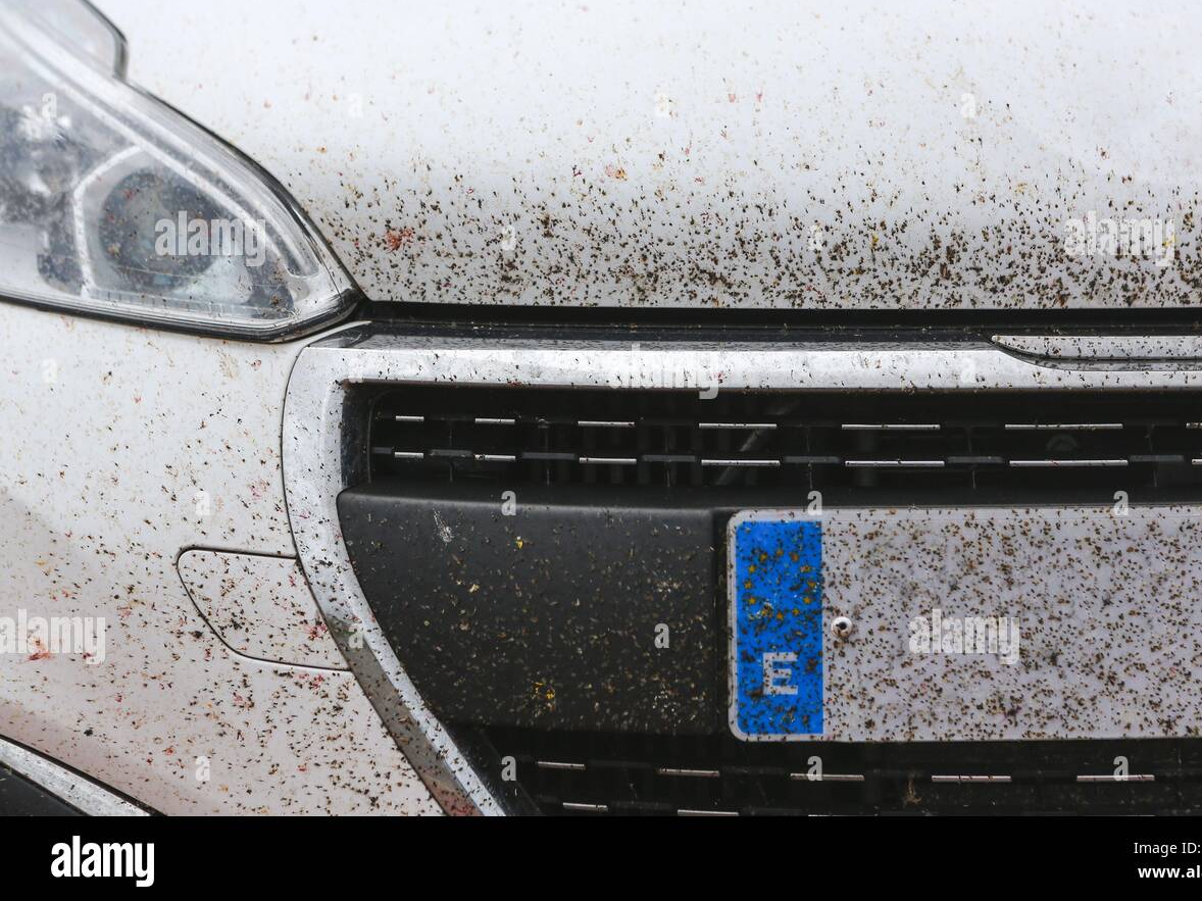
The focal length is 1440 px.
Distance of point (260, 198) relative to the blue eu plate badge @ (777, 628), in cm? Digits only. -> 31.5
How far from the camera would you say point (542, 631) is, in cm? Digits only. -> 68.4
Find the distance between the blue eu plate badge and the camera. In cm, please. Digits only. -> 67.8
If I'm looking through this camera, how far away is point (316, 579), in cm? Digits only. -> 69.0
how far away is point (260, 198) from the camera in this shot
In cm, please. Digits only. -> 67.1
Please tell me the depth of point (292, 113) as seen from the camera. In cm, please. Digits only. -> 67.2
